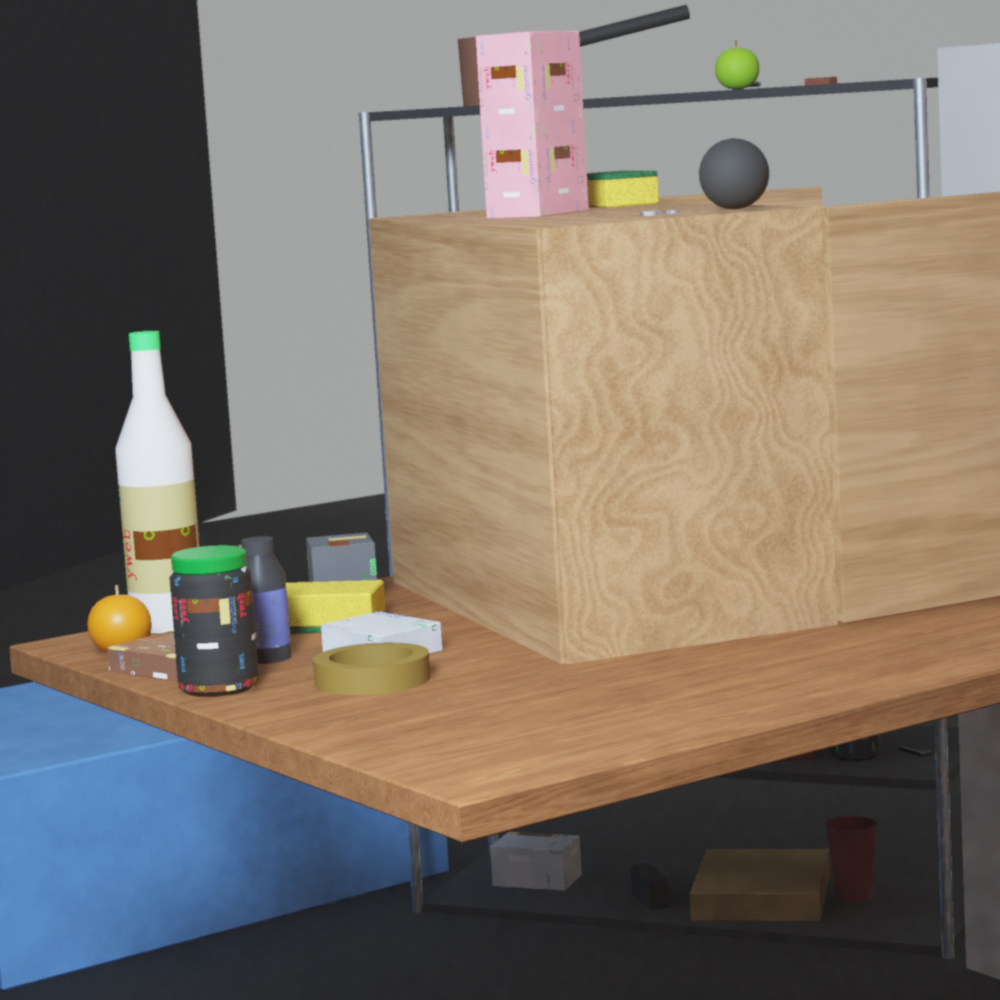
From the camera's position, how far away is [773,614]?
7.595 feet

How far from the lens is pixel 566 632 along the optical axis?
224.0 cm

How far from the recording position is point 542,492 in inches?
88.30

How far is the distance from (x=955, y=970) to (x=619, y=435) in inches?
54.39

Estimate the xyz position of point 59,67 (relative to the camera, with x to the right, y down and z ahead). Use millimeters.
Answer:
(-1207, -1185, 6751)

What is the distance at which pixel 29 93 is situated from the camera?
662.4cm

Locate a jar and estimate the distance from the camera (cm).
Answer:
(213, 621), 218.2 cm

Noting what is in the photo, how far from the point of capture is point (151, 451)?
246.5cm

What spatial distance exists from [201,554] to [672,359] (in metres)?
0.461

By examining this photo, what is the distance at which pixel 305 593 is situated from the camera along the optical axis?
2450mm

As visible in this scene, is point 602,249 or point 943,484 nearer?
point 602,249

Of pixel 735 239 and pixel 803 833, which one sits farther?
pixel 803 833

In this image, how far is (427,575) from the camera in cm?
257.7

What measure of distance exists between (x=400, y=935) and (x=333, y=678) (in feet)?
4.902

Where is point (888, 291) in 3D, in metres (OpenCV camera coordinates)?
(0.365, -0.196, 2.313)

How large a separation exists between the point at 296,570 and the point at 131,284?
109.3 cm

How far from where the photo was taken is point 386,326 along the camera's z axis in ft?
8.570

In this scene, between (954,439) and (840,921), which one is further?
(840,921)
